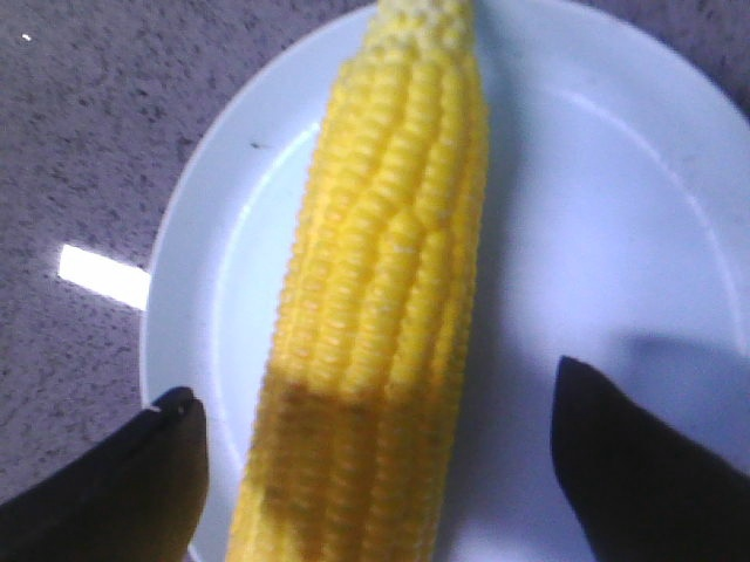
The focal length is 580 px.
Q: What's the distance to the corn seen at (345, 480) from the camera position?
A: about 12.3 cm
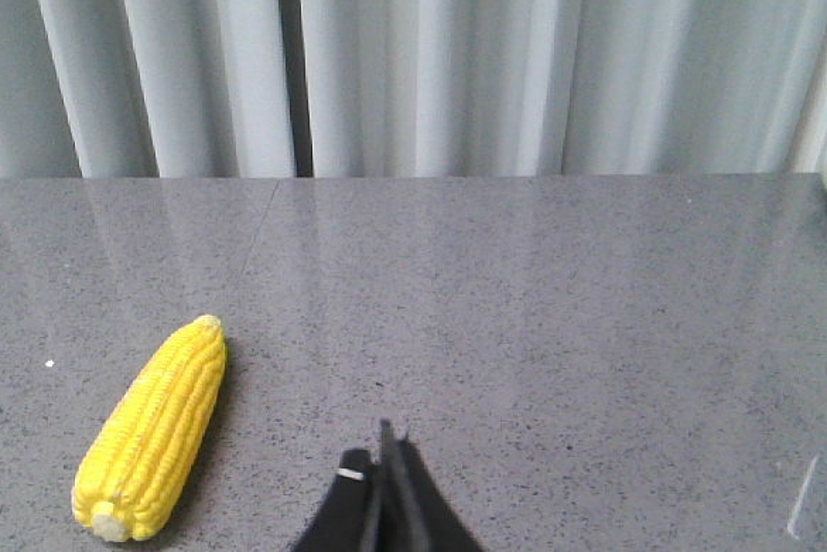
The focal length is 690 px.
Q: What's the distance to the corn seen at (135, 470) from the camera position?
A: about 34.1 cm
